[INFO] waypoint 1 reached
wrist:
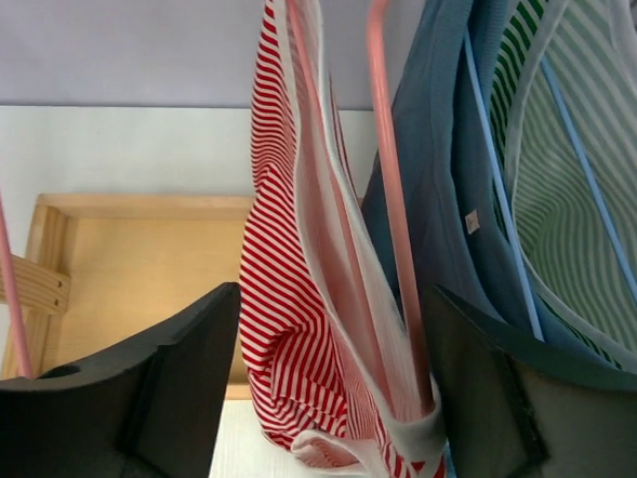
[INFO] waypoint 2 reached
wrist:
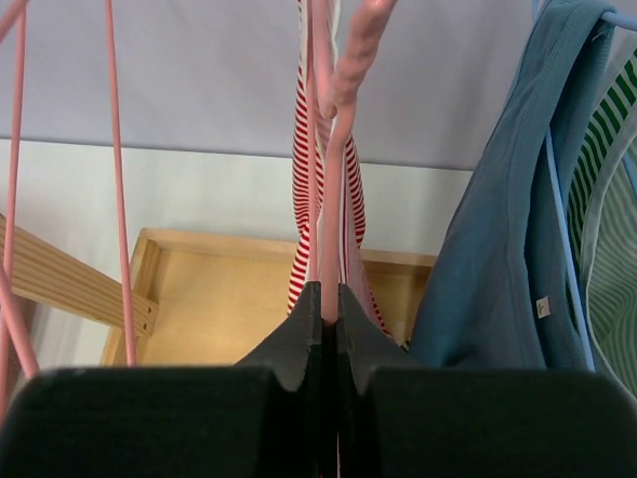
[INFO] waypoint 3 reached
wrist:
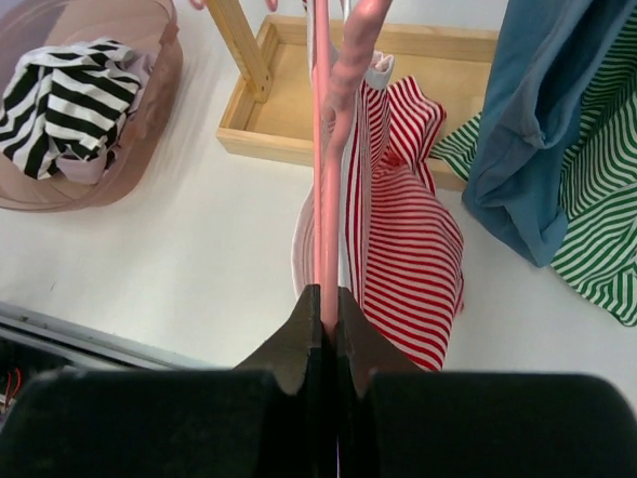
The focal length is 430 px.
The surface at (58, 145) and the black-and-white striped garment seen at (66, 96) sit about 75 millimetres from each other.
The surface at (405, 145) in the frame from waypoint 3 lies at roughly 511 millimetres from the camera.
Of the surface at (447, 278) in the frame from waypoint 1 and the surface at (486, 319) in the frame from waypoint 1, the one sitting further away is the surface at (447, 278) in the frame from waypoint 1.
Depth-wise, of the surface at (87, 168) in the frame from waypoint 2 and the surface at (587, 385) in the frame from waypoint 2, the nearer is the surface at (587, 385) in the frame from waypoint 2.
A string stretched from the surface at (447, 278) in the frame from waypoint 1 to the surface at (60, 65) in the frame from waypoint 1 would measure 537 millimetres.
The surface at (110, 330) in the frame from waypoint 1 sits 522 millimetres from the camera.
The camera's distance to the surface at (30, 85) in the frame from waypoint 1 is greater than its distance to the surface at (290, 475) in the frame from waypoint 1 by 79 millimetres.
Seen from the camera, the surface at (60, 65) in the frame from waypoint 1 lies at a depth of 531 millimetres.
